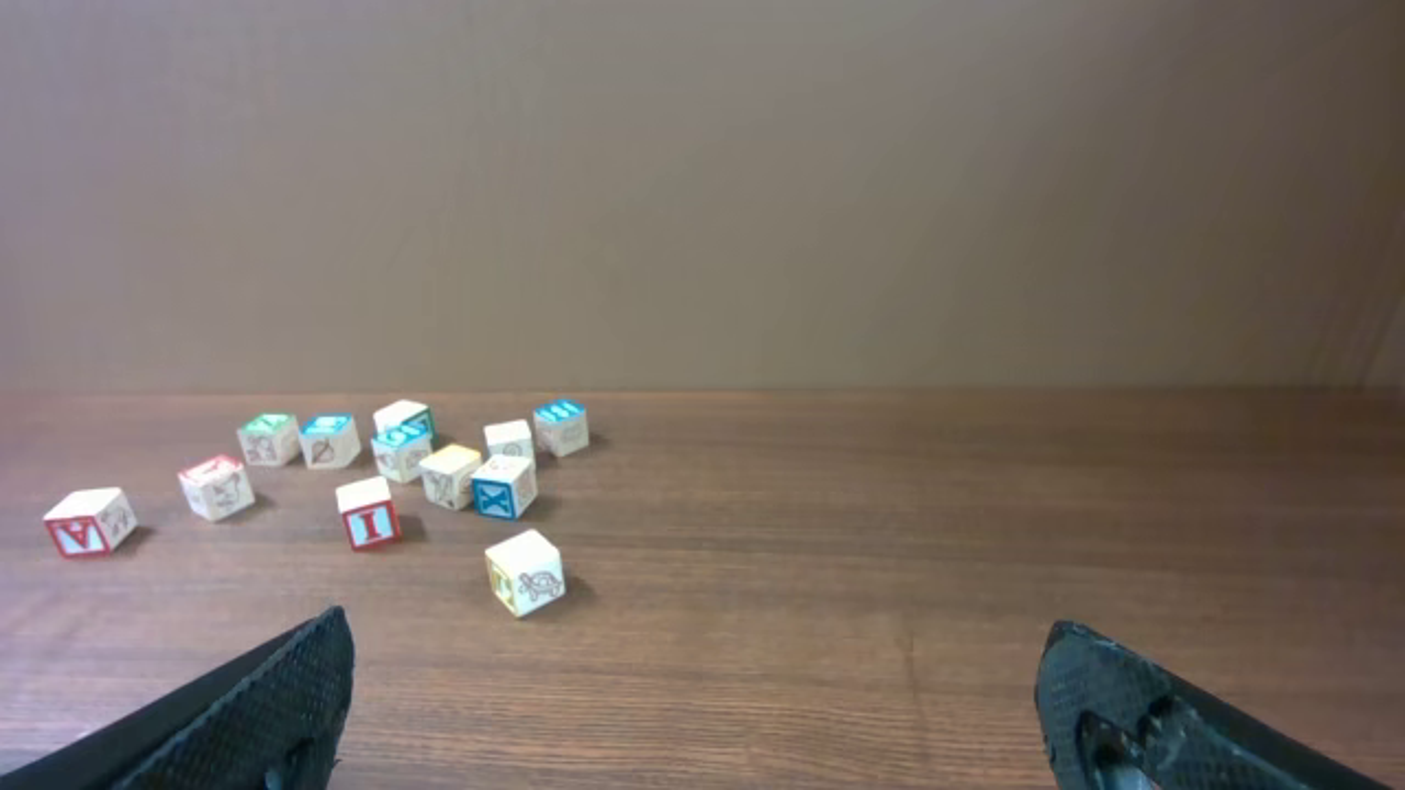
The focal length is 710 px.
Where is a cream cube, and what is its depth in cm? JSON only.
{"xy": [216, 490], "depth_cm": 46.9}
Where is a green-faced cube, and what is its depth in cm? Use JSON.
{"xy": [271, 446], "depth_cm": 53.3}
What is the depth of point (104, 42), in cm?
55.1
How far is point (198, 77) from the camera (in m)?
0.559
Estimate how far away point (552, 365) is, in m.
0.648
